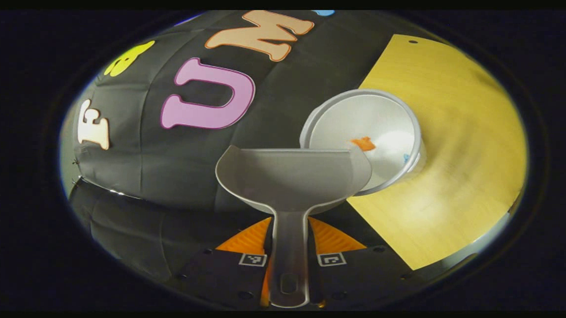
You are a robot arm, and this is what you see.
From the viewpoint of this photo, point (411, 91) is 12.4 inches away.
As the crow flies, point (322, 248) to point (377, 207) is 15.0 inches.
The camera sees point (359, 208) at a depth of 16.3 inches.
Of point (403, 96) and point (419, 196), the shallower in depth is point (419, 196).
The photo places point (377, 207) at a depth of 14.4 inches.
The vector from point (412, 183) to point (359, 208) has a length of 7.3 inches.
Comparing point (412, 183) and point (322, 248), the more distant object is point (412, 183).
